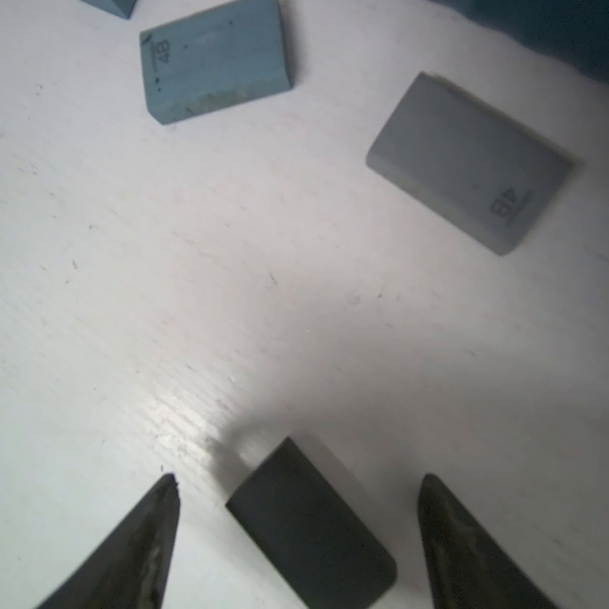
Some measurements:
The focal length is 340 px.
Query: Moving the blue eraser at pixel (214,62) toward the grey eraser at pixel (474,166): is that a move to the left or to the right in this view?
Result: right
Query: Which direction, right or left, gets the blue eraser at pixel (214,62) over to the dark eraser at pixel (337,567)?
Result: right
Query: To head to the grey eraser at pixel (474,166), should the dark eraser at pixel (337,567) move down or up in the image?
Result: up
Query: On the screen, to get to the dark eraser at pixel (337,567), which vertical direction does the blue eraser at pixel (214,62) need to take?
Result: down
